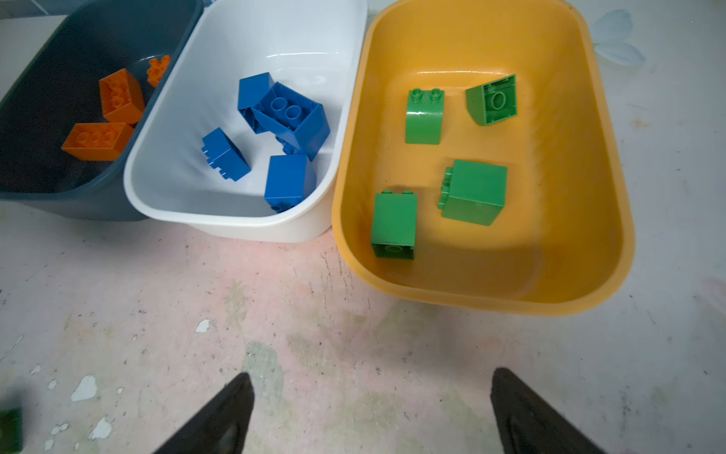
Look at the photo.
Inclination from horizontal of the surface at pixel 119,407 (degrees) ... 0°
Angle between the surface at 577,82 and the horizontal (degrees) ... 87°
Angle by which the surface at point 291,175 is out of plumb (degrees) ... 86°
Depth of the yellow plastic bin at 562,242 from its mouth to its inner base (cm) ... 6.5 cm
